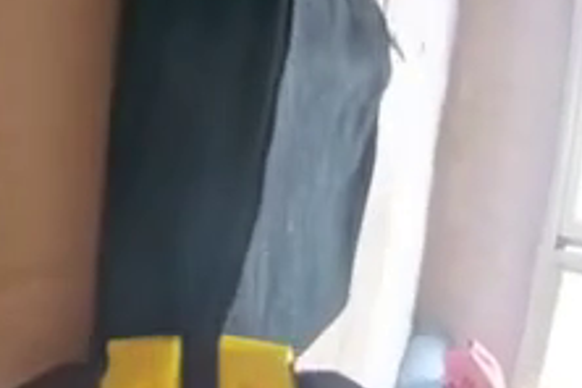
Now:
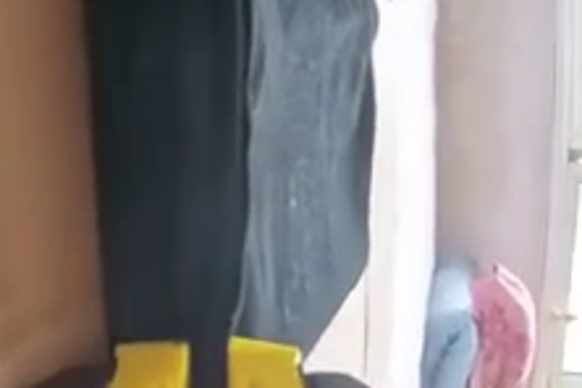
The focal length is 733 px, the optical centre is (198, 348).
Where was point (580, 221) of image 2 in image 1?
[559, 308]
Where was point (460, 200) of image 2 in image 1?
[444, 272]
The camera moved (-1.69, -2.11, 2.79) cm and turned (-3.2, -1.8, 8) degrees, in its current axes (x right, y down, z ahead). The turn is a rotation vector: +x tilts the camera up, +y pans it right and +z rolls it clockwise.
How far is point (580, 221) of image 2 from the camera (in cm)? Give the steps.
Match in image 1: (559, 308)
Lens distortion: too large to triangulate
Depth ≈ 299.4 cm
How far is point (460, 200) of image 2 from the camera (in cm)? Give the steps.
Match in image 1: (444, 272)
Lens distortion: too large to triangulate
Depth ≈ 286.0 cm
